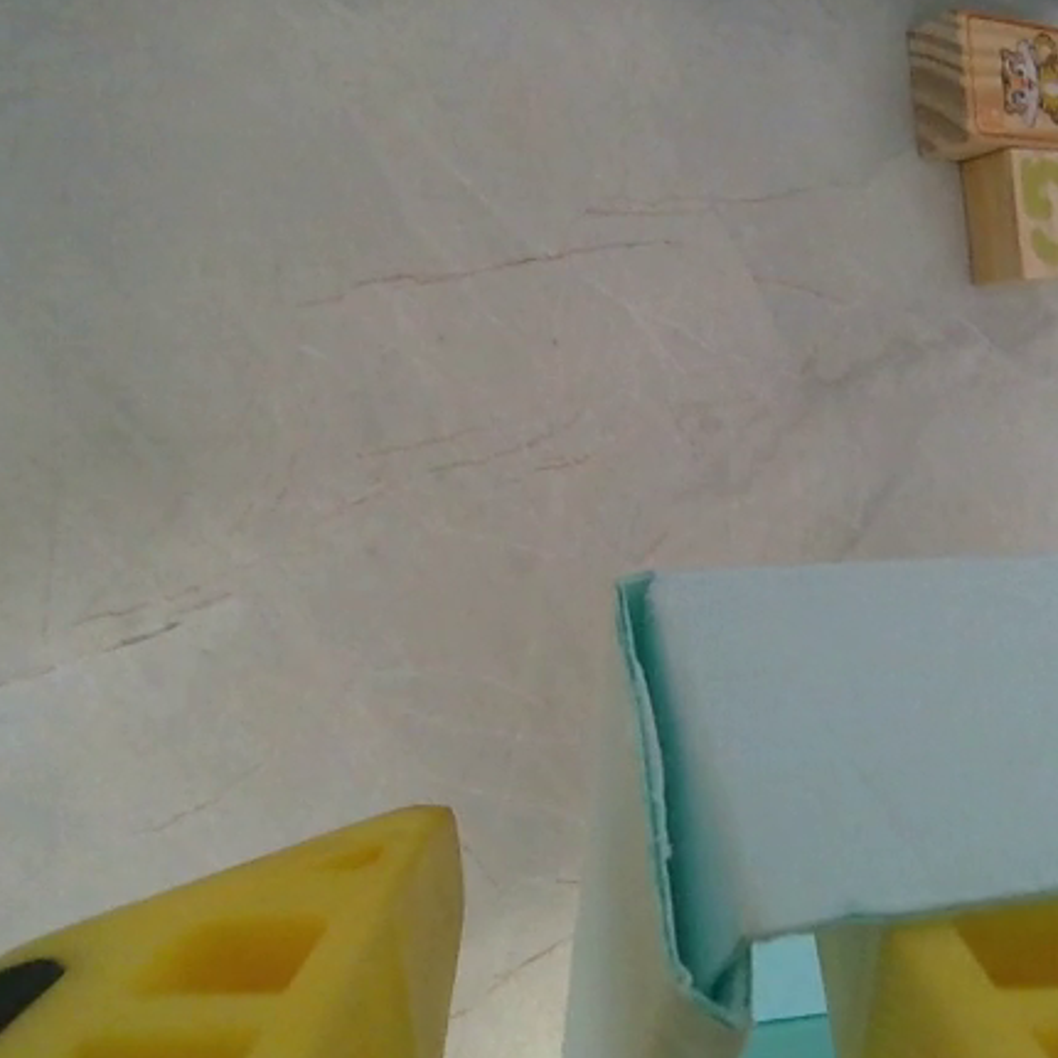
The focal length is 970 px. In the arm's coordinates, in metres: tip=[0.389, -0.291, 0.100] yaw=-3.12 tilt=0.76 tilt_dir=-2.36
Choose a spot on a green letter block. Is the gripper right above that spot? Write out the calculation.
Green letter block: pixel (1037, 205)
Spot straight below the gripper: (368, 732)
Offset right in the picture ≈ 0.150 m
Offset up in the picture ≈ 0.108 m
Picture right, in the arm's axes = (cos(yaw), sin(yaw)) = (cos(-3.12), sin(-3.12)) = (-1.000, -0.022)
Picture up, in the arm's axes = (-sin(yaw), cos(yaw)) = (0.022, -1.000)
Move = offset right × picture right + offset up × picture up = 0.150 × (-1.000, -0.022) + 0.108 × (0.022, -1.000) = (-0.148, -0.111) m
Target = tip + move = (0.389, -0.291) + (-0.148, -0.111) = (0.241, -0.402) m
Length of the move = √((-0.148)² + (-0.111)²) = 0.185 m
Lined up (within 0.02 m)? 0.185 ≥ 0.02, so no
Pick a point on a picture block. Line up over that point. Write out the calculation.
Picture block: pixel (1014, 82)
Spot straight below the gripper: (368, 732)
Offset right in the picture ≈ 0.141 m
Offset up in the picture ≈ 0.134 m
Picture right, in the arm's axes = (cos(yaw), sin(yaw)) = (cos(-3.12), sin(-3.12)) = (-1.000, -0.022)
Picture up, in the arm's axes = (-sin(yaw), cos(yaw)) = (0.022, -1.000)
Move = offset right × picture right + offset up × picture up = 0.141 × (-1.000, -0.022) + 0.134 × (0.022, -1.000) = (-0.138, -0.137) m
Target = tip + move = (0.389, -0.291) + (-0.138, -0.137) = (0.251, -0.428) m
Length of the move = √((-0.138)² + (-0.137)²) = 0.194 m
Lined up before moving (within 0.02 m)? 0.194 ≥ 0.02, so no
